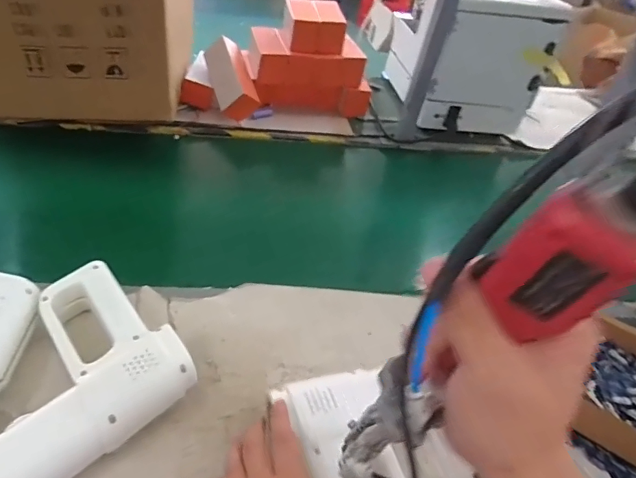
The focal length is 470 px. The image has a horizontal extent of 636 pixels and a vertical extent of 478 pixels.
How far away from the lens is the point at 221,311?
0.572 metres

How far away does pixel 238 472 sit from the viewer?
1.342ft

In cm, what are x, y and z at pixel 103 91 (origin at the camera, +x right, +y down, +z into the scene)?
(-37.4, -25.6, 74.8)

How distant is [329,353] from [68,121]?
2.064 feet

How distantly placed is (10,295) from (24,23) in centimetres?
47.8

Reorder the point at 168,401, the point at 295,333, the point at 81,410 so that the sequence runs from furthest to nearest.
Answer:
the point at 295,333 > the point at 168,401 > the point at 81,410

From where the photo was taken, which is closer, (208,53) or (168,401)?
(168,401)

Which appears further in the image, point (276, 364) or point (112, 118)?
point (112, 118)

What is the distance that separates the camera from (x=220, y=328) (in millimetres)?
563

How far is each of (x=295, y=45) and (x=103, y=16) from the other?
400mm

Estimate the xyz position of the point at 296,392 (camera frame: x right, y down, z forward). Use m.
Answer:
(-0.024, 0.146, 0.466)

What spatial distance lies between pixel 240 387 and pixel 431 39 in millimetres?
694

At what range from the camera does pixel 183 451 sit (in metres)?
0.462

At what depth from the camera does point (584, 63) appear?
157.3cm

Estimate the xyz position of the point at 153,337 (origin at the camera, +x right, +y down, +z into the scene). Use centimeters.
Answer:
(-16.8, 9.9, 46.5)

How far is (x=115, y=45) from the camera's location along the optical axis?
0.709m

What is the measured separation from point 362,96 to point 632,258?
2.928ft

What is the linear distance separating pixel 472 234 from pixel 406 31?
1018 millimetres

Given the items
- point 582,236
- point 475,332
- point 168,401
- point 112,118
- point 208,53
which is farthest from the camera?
point 208,53

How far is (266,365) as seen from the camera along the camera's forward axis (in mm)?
546

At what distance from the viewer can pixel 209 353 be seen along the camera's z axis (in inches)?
21.43

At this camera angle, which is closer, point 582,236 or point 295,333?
point 582,236

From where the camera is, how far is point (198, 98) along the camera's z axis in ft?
3.104
